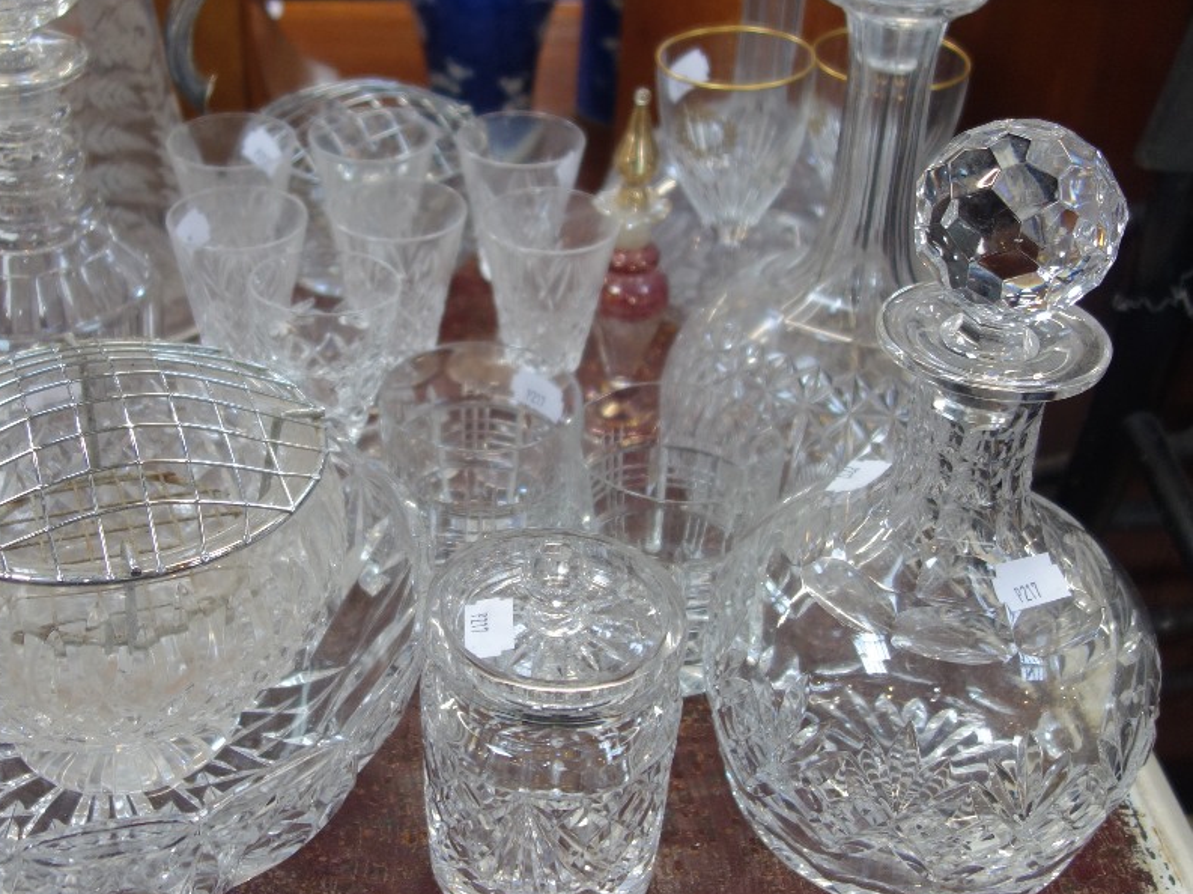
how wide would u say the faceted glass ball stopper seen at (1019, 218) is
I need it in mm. Best guess: 61 mm.
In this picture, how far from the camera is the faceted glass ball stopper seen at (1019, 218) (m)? Roughly 0.675 m from the viewpoint.
